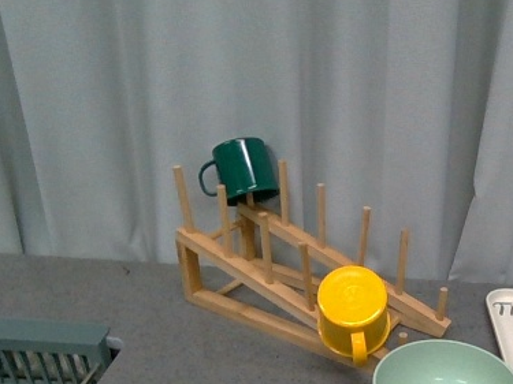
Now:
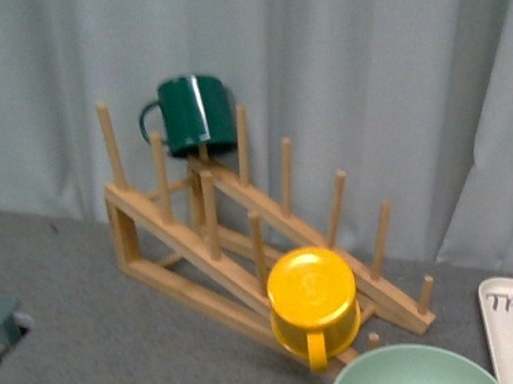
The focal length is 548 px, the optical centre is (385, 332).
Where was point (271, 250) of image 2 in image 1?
[310, 276]
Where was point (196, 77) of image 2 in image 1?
[244, 139]
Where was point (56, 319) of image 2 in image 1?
[140, 340]
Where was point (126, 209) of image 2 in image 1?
[194, 247]
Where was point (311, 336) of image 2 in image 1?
[354, 335]
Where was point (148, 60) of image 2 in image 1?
[204, 129]
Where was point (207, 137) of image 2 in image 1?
[254, 186]
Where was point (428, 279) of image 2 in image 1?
[444, 290]
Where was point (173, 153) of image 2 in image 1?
[227, 201]
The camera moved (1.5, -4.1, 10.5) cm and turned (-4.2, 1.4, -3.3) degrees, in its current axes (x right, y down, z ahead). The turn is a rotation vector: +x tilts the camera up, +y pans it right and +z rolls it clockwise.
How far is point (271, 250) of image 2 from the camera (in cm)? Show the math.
Match in image 1: (310, 276)
Lens distortion: small
Corrected for the turn = (310, 276) rotated by (4.2, -1.4, 3.3) degrees = (300, 230)
Parallax in x = 300 - 271 = 29 px
Pixels from centre = 300 - 385 = -85 px
Depth = (focal length * move right - pixels from centre * move ahead) / parallax = (548 * 1.5 - (-85) * 10.5) / 29 = (822 - (-892.5)) / 29 = 1714.5 / 29 = 59.1 cm
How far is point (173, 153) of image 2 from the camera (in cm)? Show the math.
Match in image 1: (227, 201)
Lens distortion: small
Corrected for the turn = (227, 201) rotated by (4.2, -1.4, 3.3) degrees = (218, 147)
Parallax in x = 218 - 173 = 45 px
Pixels from centre = 218 - 385 = -167 px
Depth = (focal length * move right - pixels from centre * move ahead) / parallax = (548 * 1.5 - (-167) * 10.5) / 45 = (822 - (-1753.5)) / 45 = 2575.5 / 45 = 57.2 cm
